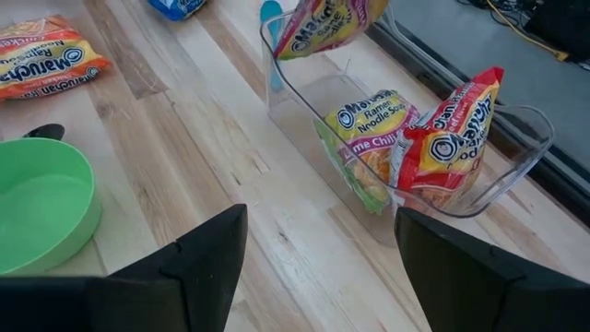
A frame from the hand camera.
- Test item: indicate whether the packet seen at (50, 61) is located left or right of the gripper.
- Left, I think.
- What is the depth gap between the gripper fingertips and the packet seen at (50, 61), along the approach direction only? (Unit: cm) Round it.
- It's 26 cm.
